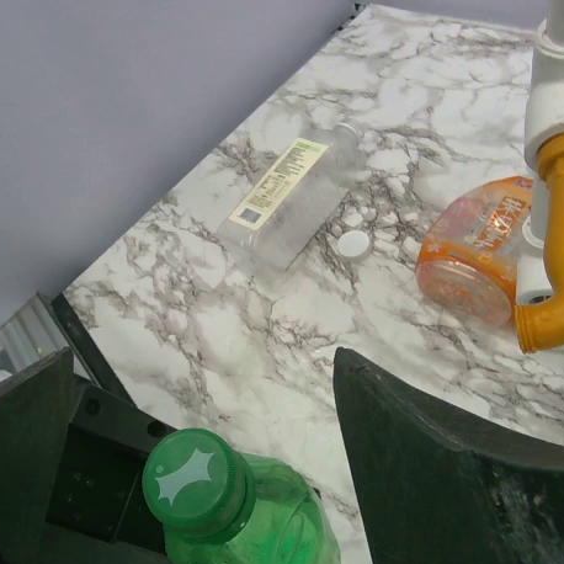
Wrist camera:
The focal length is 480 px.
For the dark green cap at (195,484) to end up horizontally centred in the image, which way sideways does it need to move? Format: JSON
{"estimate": "right"}
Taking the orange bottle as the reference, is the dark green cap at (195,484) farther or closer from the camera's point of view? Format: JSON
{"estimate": "closer"}
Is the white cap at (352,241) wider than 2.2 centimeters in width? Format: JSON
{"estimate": true}
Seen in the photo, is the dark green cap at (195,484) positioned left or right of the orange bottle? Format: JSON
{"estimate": "left"}
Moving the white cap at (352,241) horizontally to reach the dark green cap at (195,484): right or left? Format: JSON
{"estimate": "left"}
